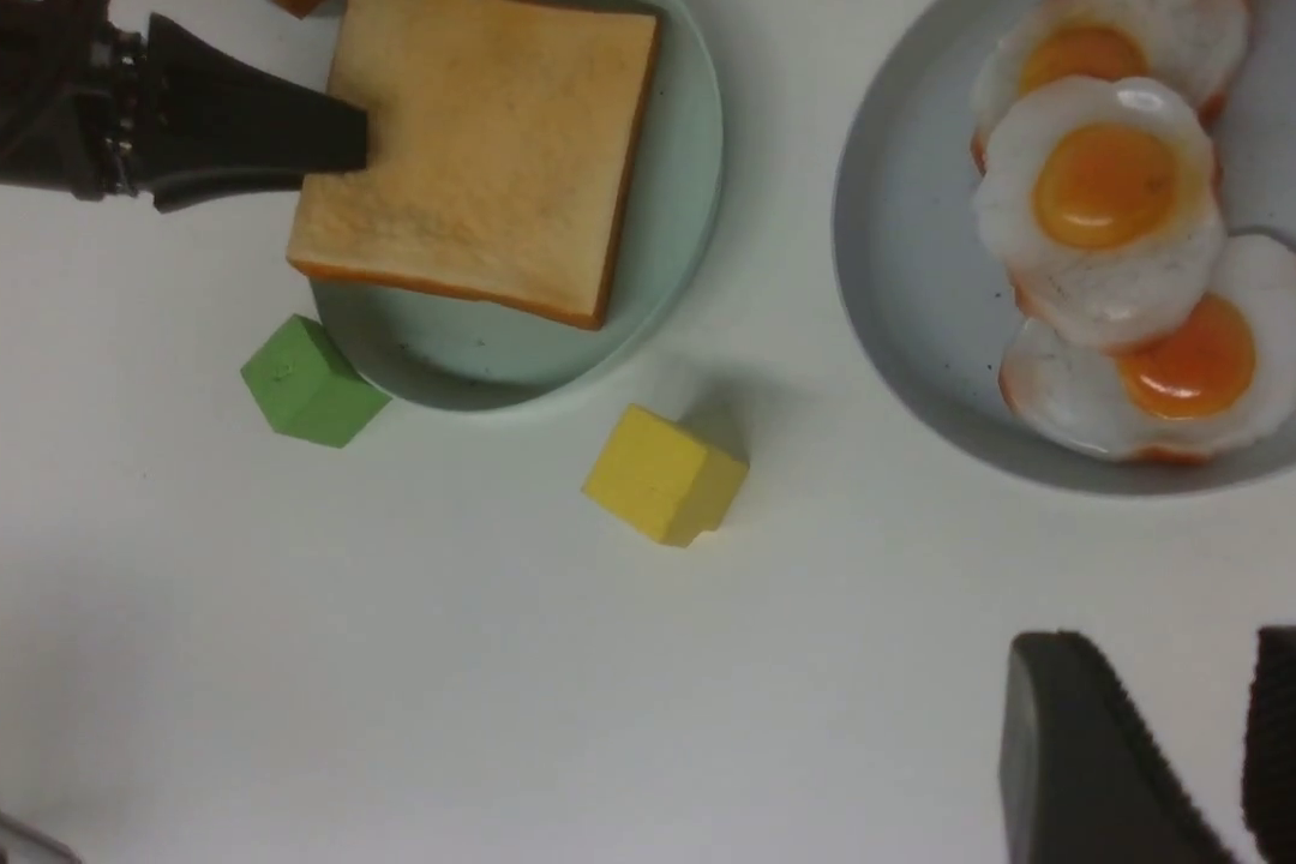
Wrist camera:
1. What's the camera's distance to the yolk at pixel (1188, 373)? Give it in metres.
Approx. 0.313 metres
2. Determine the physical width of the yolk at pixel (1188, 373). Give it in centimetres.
Approx. 2.6 centimetres
